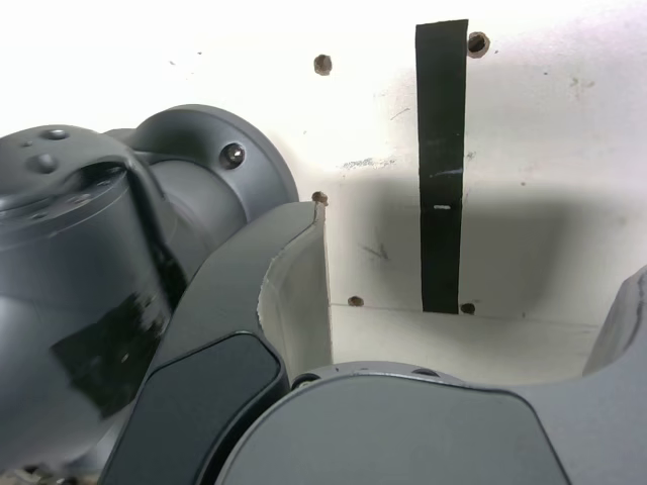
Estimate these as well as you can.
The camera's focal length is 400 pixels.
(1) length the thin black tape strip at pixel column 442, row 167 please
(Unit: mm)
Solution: 150
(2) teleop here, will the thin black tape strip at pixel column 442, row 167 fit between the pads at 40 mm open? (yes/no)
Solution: yes
